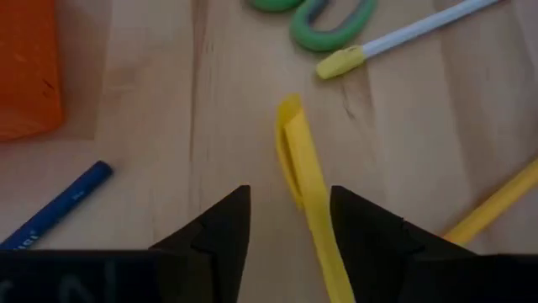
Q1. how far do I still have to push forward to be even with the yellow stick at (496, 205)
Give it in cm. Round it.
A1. Approx. 1 centimetre.

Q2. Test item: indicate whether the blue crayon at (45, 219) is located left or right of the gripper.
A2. Left.

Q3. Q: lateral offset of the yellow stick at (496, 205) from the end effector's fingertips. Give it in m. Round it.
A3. 0.09 metres right.

